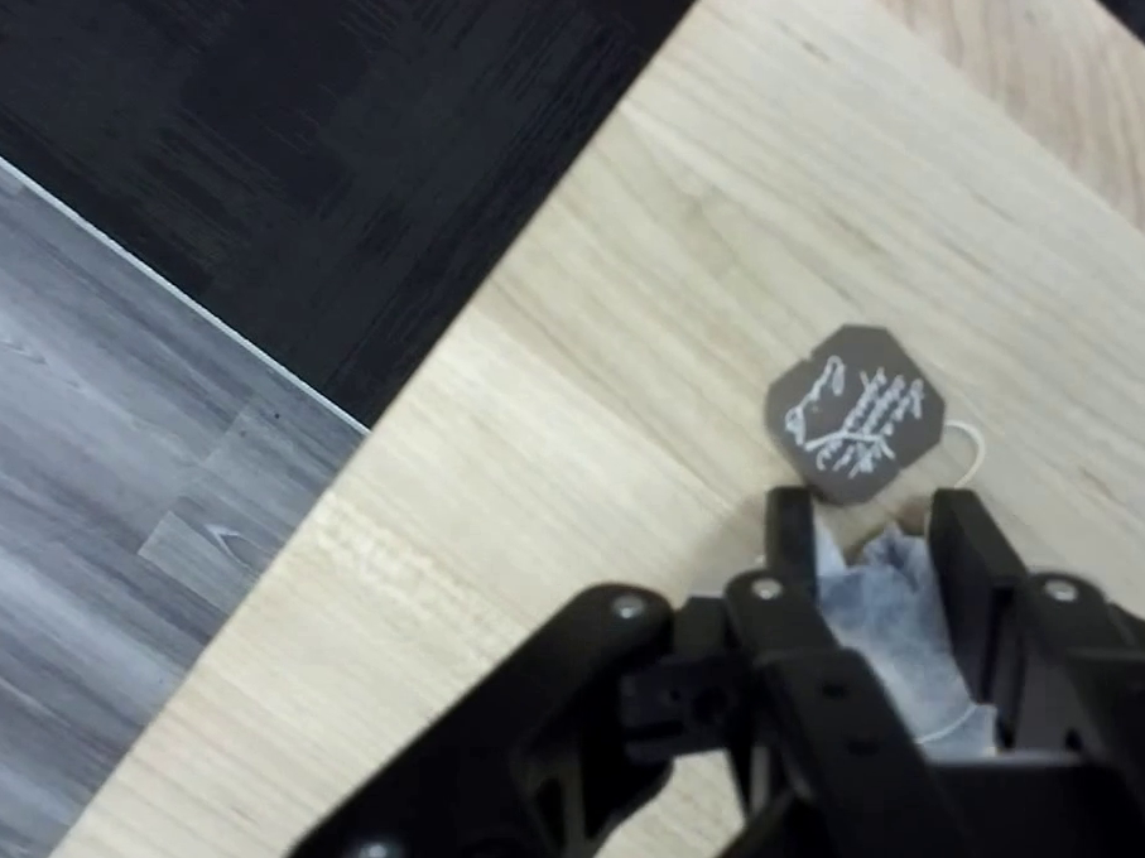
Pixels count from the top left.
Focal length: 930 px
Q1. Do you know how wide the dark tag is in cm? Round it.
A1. 3 cm

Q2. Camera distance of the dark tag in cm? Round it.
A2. 17 cm

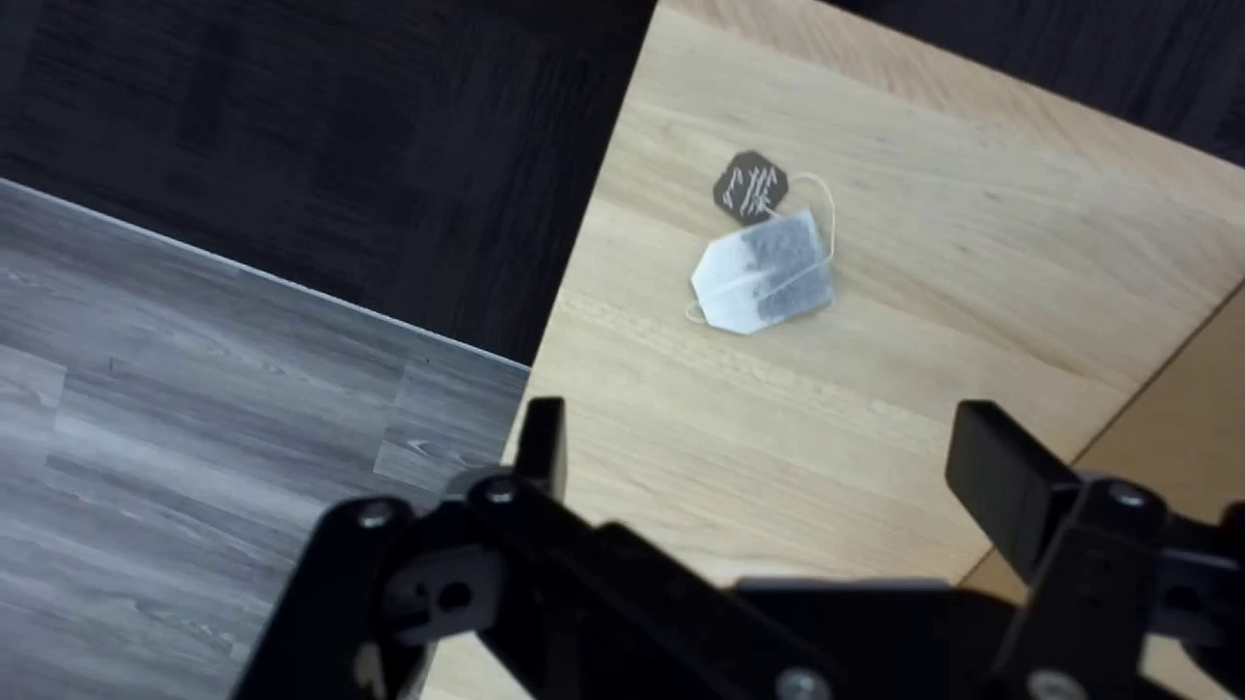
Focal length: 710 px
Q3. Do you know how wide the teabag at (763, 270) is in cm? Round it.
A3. 6 cm

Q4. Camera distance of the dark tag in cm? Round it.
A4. 31 cm

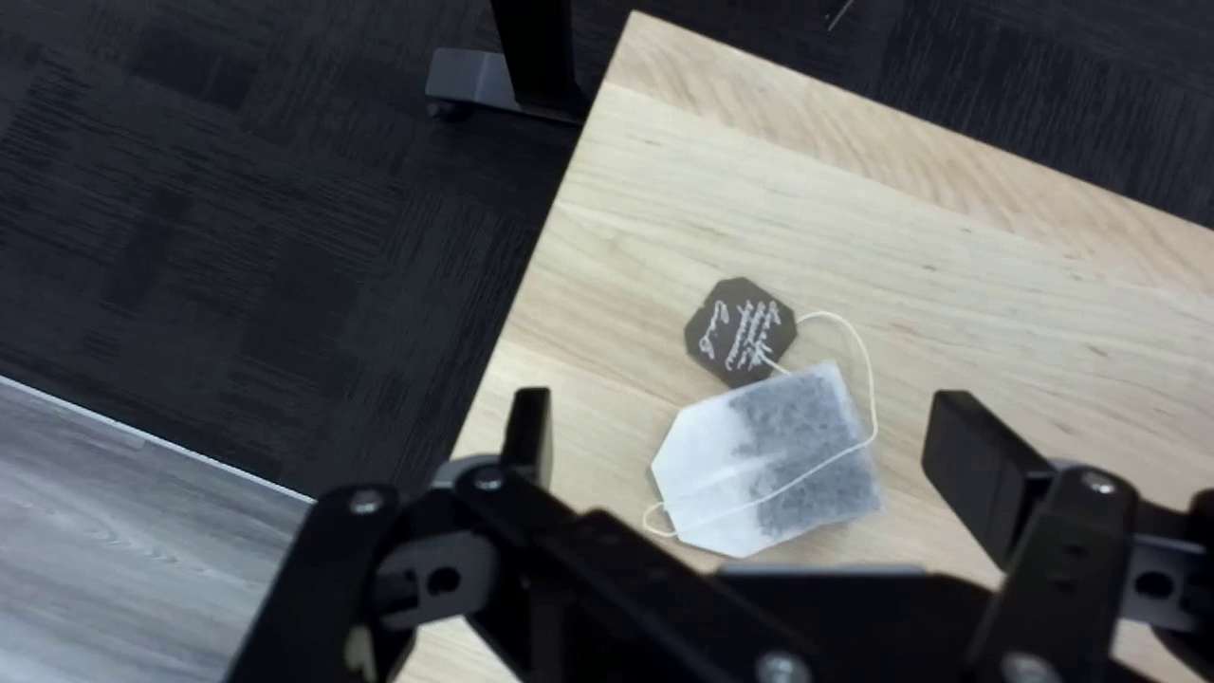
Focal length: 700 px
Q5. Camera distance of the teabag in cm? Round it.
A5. 20 cm

